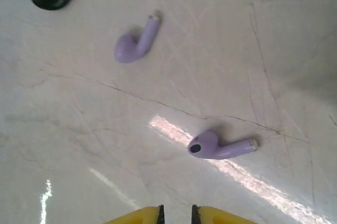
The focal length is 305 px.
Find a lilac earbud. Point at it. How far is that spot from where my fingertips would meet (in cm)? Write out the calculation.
Where the fingertips would meet: pixel (177, 221), depth ≈ 9.3 cm
Lilac earbud: pixel (221, 145), depth ≈ 15.4 cm
Ahead = object depth - fingertip depth = 15.4 - 9.3 = 6.1 cm
Right of the fingertips ≈ 2.3 cm
Down from the fingertips ≈ -1.6 cm
Straight-line distance = sqrt(ahead^2 + right^2 + down^2) = sqrt(6.1^2 + 2.3^2 + (-1.6)^2) = 6.7 cm
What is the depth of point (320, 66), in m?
0.122
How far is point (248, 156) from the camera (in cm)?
14.7
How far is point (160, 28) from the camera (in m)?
0.160
